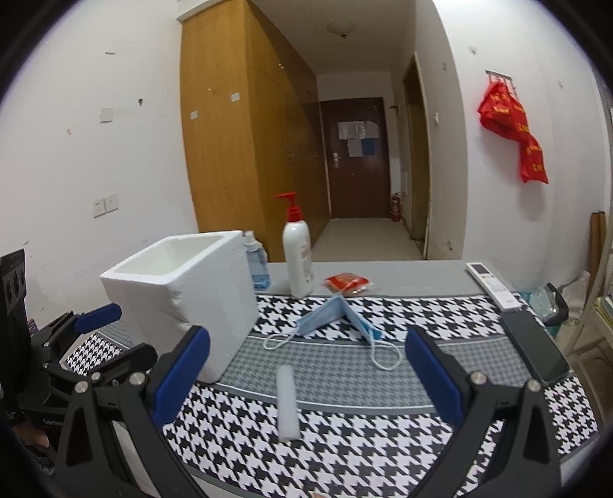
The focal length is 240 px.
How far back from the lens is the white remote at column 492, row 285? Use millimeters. Roughly 355 millimeters.
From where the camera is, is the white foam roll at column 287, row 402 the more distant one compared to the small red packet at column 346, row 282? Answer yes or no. No.
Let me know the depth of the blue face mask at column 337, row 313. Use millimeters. Maybe 375 millimeters.
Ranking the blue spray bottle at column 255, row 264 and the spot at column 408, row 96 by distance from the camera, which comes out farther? The spot at column 408, row 96, by depth.
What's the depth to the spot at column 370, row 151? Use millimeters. Estimated at 3340 millimeters.
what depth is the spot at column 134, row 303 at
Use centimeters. Approximately 23 centimeters.
